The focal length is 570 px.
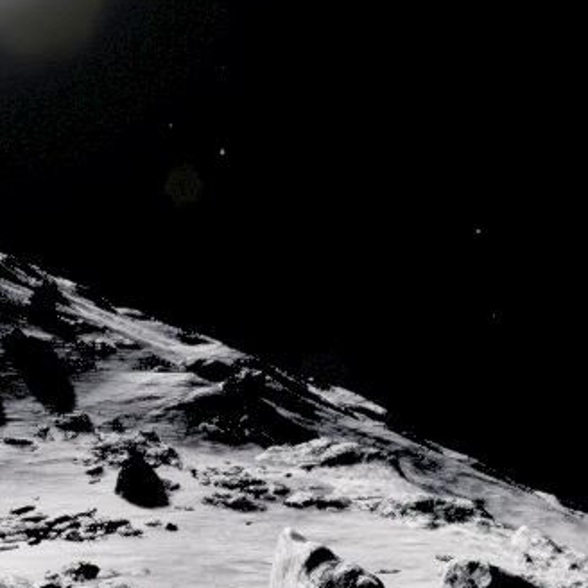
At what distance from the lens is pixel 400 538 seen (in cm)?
2549

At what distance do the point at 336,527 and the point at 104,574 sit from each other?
12.9 metres

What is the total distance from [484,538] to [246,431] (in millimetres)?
22172

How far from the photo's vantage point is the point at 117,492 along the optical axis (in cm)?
2972

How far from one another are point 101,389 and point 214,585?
1452 inches

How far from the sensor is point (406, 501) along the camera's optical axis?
30.5 metres

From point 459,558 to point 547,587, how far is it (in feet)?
4.86

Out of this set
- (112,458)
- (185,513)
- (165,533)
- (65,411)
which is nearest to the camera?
(165,533)

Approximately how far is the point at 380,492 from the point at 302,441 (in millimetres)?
14278

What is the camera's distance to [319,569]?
784 centimetres

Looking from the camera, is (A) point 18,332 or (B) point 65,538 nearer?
(B) point 65,538

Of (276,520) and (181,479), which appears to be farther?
(181,479)

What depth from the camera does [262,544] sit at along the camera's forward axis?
74.9 ft

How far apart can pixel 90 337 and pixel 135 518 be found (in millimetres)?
43696

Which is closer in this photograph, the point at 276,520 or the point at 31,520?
the point at 31,520

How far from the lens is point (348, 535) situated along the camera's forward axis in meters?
25.5

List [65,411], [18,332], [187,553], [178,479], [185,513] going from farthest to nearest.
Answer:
[18,332] > [65,411] > [178,479] > [185,513] > [187,553]

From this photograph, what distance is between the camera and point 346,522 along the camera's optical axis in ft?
91.5

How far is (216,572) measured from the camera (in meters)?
18.2

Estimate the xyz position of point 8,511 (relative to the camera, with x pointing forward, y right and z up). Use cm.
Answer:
(2602, -1339, -1028)

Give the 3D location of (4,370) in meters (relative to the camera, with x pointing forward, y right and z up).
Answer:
(50.83, -26.75, -7.31)

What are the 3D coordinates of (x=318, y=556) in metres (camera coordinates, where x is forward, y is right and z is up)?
(8.03, 0.29, -3.61)

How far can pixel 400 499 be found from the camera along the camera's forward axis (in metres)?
30.8
